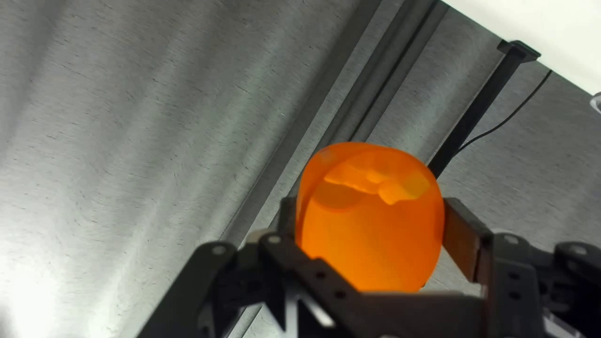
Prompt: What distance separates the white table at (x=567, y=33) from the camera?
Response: Relative to the camera, the white table at (x=567, y=33) sits at a depth of 42.0 cm.

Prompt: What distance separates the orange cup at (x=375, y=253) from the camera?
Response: Relative to the camera, the orange cup at (x=375, y=253) sits at a depth of 18.0 cm.

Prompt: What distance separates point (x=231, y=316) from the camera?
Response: Relative to the camera, point (x=231, y=316) sits at a depth of 11.6 cm.

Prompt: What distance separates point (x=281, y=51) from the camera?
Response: Relative to the camera, point (x=281, y=51) sits at a depth of 90.9 cm.

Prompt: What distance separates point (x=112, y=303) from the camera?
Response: Relative to the camera, point (x=112, y=303) sits at a depth of 111.9 cm.

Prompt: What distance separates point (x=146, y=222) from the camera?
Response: Relative to the camera, point (x=146, y=222) sits at a depth of 103.8 cm.

